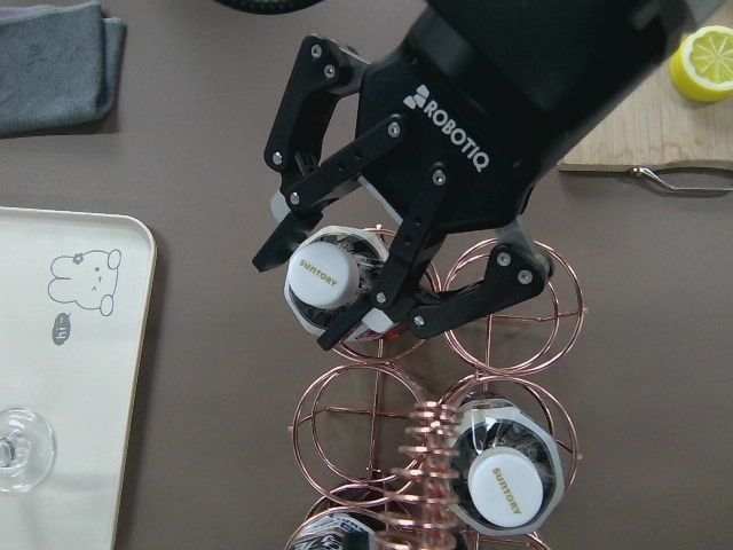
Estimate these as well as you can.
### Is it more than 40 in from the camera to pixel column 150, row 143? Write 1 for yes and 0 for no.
0

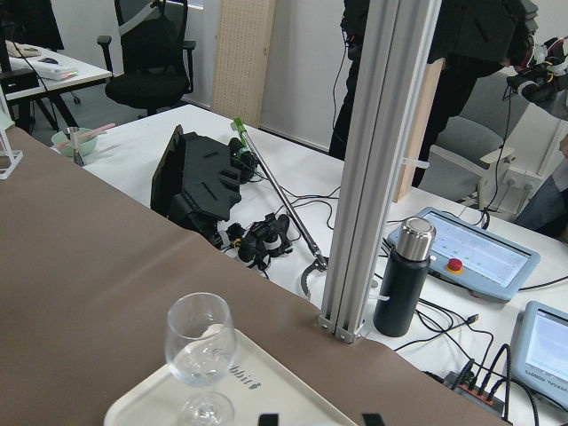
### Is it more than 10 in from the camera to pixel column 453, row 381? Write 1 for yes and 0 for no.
1

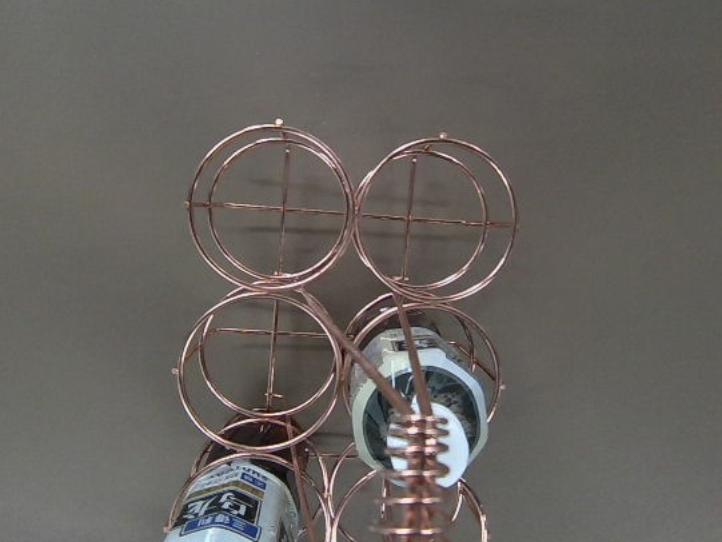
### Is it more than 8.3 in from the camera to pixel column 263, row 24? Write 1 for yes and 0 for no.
1

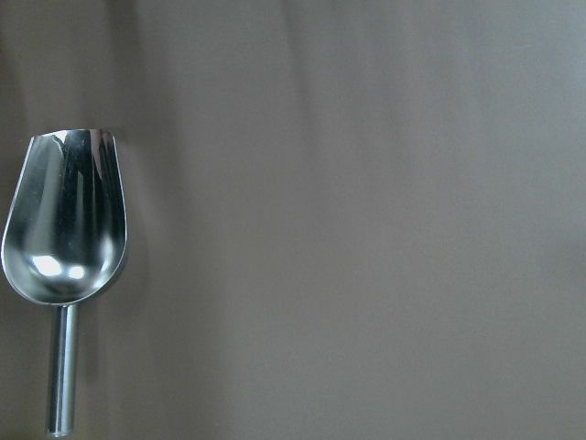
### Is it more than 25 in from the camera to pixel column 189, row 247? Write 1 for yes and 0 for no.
0

